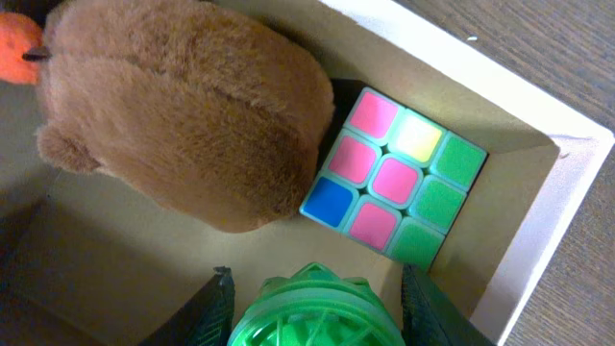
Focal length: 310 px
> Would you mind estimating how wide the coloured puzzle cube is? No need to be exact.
2 in
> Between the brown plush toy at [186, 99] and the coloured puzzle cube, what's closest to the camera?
the brown plush toy
